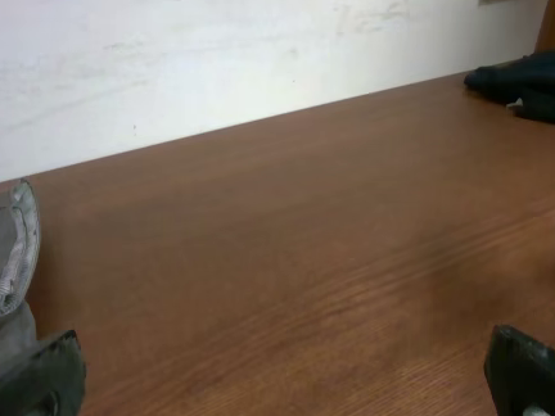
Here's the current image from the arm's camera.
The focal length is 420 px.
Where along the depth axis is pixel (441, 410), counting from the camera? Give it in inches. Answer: 10.2 inches
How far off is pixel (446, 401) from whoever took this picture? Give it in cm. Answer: 26.3 centimeters
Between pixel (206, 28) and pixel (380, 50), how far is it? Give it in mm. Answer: 325 millimeters
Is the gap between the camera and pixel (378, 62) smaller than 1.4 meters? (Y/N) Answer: Y
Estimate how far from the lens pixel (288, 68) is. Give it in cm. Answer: 67.1 centimeters
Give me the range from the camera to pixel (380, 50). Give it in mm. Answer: 738 millimeters
